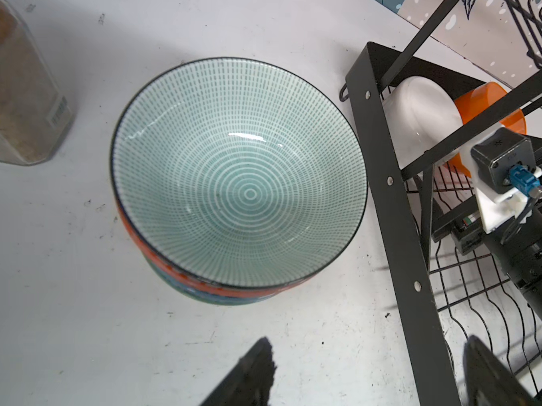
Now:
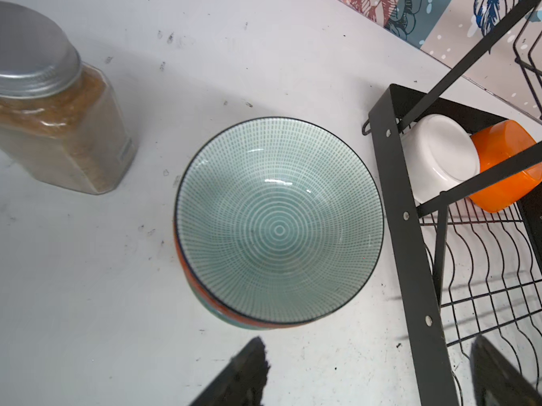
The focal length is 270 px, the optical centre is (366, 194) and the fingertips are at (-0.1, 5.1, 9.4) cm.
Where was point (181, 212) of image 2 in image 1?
[119, 162]
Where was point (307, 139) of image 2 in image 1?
[276, 88]
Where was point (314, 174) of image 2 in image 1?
[287, 130]
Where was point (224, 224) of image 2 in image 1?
[182, 186]
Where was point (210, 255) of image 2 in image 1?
[164, 217]
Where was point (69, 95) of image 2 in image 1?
out of view
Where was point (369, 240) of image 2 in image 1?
[352, 198]
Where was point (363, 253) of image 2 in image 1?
[346, 212]
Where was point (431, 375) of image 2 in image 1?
[422, 341]
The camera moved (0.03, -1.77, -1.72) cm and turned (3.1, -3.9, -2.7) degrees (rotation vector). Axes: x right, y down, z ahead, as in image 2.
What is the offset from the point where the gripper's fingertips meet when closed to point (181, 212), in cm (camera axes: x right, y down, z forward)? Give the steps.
Same point in image 1: (119, 162)
Lens distortion: small
With the camera's turn undone = (119, 162) rotated by (-3.1, 3.9, 2.7) degrees = (153, 168)
Parallax in y = 168 - 212 = -44 px
Pixels from centre = 168 - 194 = -26 px
Depth = (focal length * move down - pixels from centre * move ahead) / parallax = (270 * (-1.77) - (-26) * (-1.72)) / (-44) = (-477.9 - 44.72) / (-44) = -522.62 / (-44) = 11.9 cm
Right of the camera = (x - centre x) * depth / focal length = (181 - 366) * 11.9 / 270 = -8.2 cm
Down from the camera = (y - centre y) * depth / focal length = (212 - 194) * 11.9 / 270 = 0.8 cm
Offset = (right, down, depth) - fingertips = (-8.2, 0.8, 11.9) - (-0.1, 5.1, 9.4) = (-8.1, -4.3, 2.5) cm
Between the fingers? no
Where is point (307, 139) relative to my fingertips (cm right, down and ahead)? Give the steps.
Same point in image 1: (276, 88)
Lens distortion: small
With the camera's turn undone = (276, 88) rotated by (-3.1, 3.9, 2.7) degrees = (302, 103)
Parallax in y = 103 - 139 = -36 px
Pixels from centre = 103 - 194 = -91 px
Depth = (focal length * move down - pixels from centre * move ahead) / parallax = (270 * (-1.77) - (-91) * (-1.72)) / (-36) = (-477.9 - 156.52) / (-36) = -634.42 / (-36) = 17.6 cm
Right of the camera ~ -3.9 cm
Down from the camera ~ -3.3 cm
Offset = (right, down, depth) - fingertips = (-3.9, -3.3, 17.6) - (-0.1, 5.1, 9.4) = (-3.8, -8.4, 8.2) cm
Between the fingers? no
